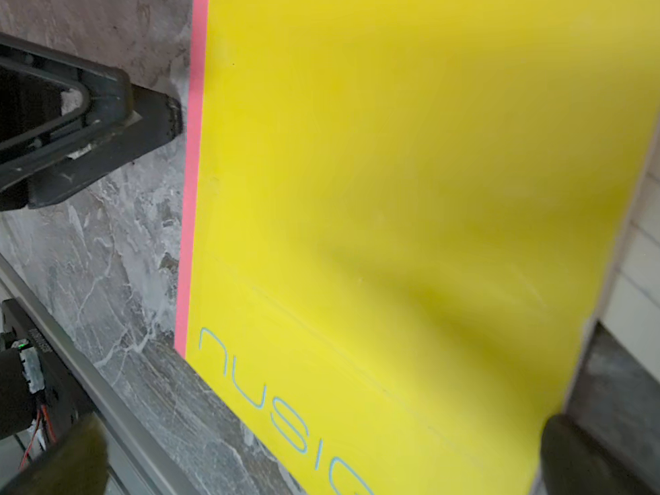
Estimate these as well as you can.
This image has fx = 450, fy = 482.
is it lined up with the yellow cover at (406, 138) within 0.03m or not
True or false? False
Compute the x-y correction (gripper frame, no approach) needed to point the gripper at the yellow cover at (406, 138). Right: 0.019m, then up: 0.046m
